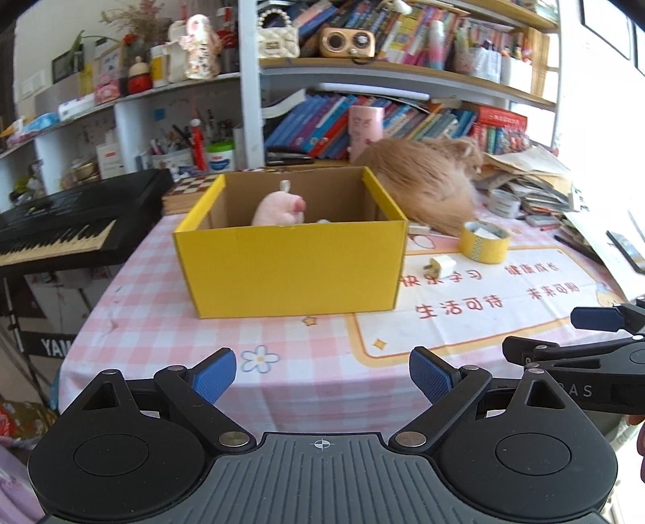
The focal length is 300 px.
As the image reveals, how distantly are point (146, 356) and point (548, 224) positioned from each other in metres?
0.830

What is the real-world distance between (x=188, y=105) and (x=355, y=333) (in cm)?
95.0

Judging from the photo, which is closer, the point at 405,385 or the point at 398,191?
the point at 405,385

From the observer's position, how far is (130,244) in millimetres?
514

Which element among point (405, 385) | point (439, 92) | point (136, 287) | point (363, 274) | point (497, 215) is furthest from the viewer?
point (439, 92)

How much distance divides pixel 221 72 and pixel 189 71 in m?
0.140

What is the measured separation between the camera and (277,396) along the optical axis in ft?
0.909

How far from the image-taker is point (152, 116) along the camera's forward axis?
2.660ft

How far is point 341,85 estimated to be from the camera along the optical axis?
654 mm

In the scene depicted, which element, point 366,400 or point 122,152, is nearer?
point 366,400

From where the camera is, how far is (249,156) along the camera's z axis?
2.272ft

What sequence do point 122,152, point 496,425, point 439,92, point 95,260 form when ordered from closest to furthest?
1. point 496,425
2. point 95,260
3. point 122,152
4. point 439,92

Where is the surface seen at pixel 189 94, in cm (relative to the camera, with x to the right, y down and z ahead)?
(-45.4, -61.9, 80.5)

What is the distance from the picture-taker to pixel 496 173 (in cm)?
69.6

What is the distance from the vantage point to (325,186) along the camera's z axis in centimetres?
46.0

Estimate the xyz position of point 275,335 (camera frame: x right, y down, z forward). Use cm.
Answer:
(-5.3, 6.3, 32.1)

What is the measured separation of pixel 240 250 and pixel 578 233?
0.727 metres

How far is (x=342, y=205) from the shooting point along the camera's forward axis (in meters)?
0.478

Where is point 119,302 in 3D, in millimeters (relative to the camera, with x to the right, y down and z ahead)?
(-293, 35, 357)

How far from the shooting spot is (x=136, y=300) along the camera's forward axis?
363mm

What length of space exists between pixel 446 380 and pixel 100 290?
4.065ft

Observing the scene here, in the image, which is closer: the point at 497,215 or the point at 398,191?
the point at 398,191

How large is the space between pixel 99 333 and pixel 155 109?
2.898ft
